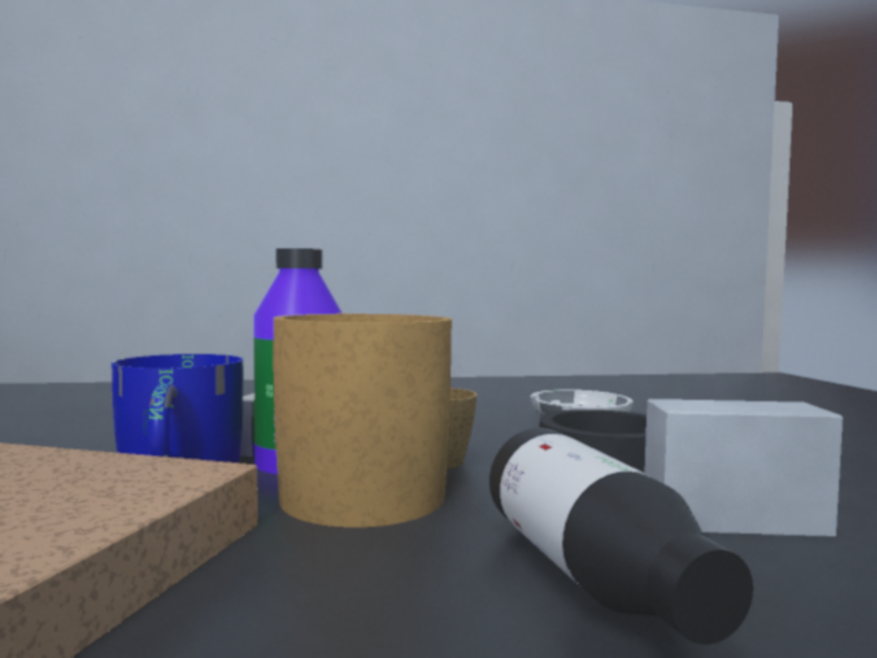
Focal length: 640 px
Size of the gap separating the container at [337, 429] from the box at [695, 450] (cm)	10.6
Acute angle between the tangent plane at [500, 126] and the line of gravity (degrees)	0
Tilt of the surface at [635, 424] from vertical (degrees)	1
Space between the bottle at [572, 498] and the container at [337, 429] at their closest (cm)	3.5
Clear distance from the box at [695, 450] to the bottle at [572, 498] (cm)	3.3
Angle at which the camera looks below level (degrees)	4
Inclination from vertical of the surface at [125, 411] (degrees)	2
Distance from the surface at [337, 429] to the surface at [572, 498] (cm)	12.2
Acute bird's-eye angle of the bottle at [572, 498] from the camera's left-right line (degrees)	73
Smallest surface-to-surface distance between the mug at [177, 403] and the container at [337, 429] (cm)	3.9
